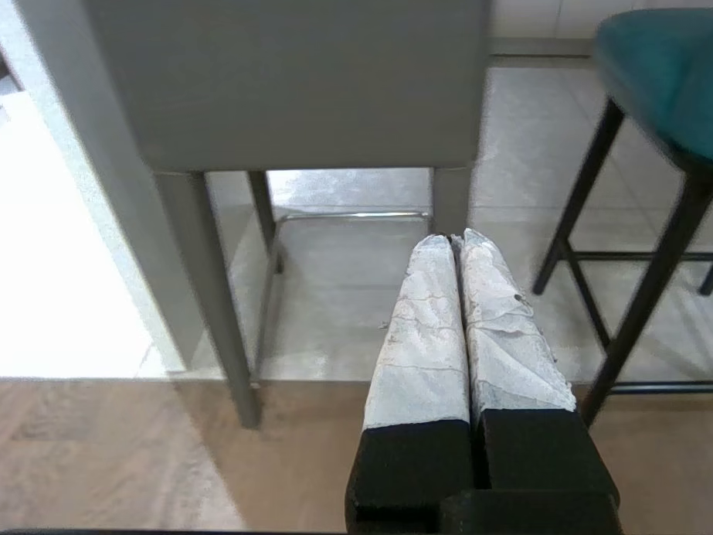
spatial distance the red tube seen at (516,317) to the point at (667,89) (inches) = No red tube in view.
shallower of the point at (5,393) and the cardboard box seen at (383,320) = Cardboard box not found.
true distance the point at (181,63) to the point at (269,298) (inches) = 28.9
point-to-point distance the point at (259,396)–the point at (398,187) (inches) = 31.2
